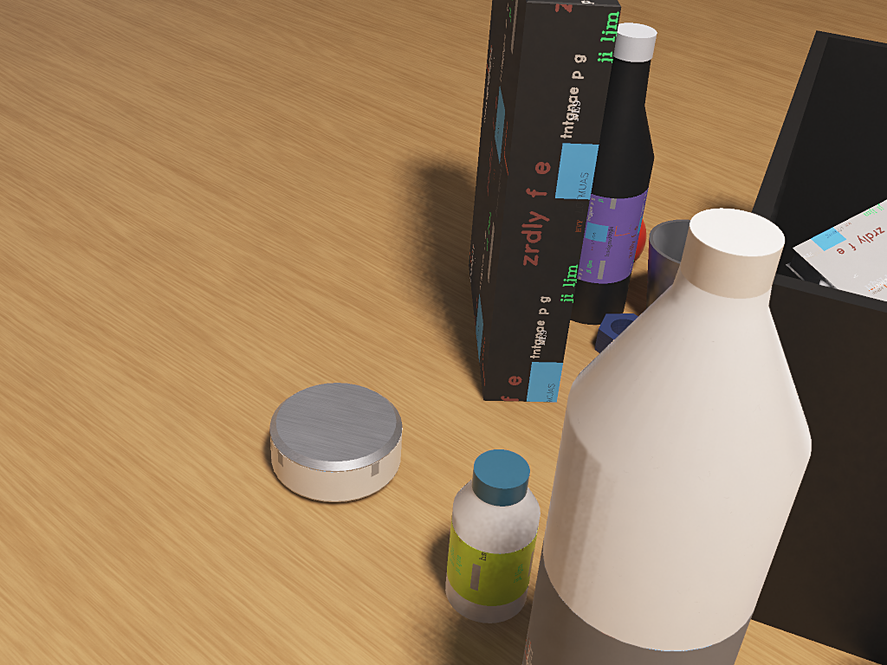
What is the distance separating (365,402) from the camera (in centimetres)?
67.6

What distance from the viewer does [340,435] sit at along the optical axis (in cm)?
64.8

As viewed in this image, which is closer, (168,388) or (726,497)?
(726,497)

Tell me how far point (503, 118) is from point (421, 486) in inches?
9.60

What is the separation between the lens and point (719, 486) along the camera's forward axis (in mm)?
338

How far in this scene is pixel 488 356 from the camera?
715mm

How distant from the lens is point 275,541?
2.033ft

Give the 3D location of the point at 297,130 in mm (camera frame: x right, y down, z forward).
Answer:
(-154, -213, 1082)

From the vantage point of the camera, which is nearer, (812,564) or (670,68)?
(812,564)

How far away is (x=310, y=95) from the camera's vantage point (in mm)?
1156

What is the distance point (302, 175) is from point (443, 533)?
1.579 ft

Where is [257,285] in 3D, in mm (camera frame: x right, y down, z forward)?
(-153, -39, 842)

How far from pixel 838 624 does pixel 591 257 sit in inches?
12.91

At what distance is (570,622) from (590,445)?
3.39 inches

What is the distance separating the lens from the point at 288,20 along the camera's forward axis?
1348 mm

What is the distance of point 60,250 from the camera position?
86.6 centimetres

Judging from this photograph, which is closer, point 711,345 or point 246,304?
point 711,345

